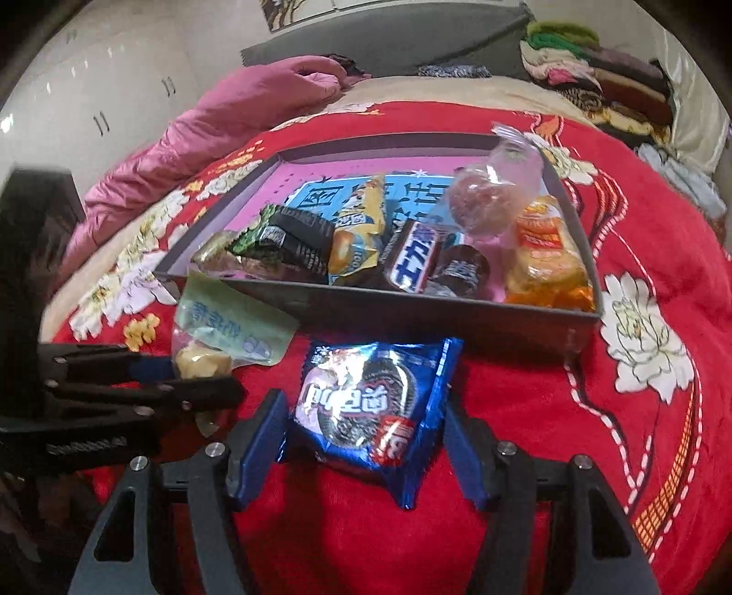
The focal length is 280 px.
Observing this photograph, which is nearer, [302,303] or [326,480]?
[326,480]

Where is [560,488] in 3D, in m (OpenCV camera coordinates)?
(0.059, 0.050, 0.056)

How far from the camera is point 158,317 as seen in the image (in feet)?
0.61

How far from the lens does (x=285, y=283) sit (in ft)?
0.43

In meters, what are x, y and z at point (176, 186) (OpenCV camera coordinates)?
(-0.491, -0.352, 0.557)

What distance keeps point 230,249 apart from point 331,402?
0.326 feet

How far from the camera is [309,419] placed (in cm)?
10.6

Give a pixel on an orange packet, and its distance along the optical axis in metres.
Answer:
(545, 256), 0.106 metres

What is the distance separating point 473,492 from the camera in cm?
6.5

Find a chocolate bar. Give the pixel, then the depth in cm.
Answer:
(414, 261), 13.6 cm

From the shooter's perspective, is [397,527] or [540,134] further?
[540,134]

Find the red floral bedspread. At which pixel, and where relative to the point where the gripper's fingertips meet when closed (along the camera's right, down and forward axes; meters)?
(549,412), offset (0.080, 0.004, -0.032)

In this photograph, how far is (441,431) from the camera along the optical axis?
0.332ft

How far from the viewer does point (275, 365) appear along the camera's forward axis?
14.9cm

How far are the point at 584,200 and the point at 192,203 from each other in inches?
17.82

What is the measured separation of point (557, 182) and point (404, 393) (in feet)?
0.60

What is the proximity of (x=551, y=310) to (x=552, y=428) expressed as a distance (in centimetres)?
4.9

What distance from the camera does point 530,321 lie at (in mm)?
98

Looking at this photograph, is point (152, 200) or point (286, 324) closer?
point (286, 324)

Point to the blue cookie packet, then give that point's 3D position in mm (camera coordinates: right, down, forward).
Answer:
[371, 403], at (3, 32, 104)

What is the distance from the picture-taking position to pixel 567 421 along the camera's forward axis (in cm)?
9.0
